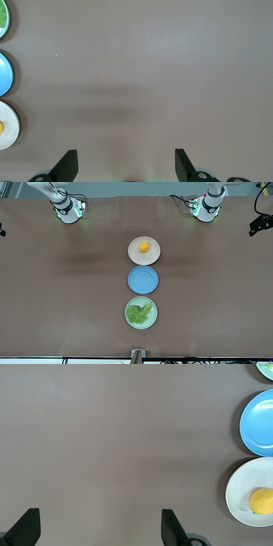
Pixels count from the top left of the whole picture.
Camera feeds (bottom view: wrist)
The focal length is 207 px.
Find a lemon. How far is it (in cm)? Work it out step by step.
Position in the image: (264, 500)
Edges: (264, 487), (264, 514)
Span in pixels = 514 - 487 = 27 px
True span ~ 8.0 cm
Depth = focal length * true span / span in pixels = 207 * 8.0 / 27 = 61.3 cm
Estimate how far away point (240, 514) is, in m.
0.65
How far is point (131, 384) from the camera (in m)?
0.60
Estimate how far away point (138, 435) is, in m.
0.63
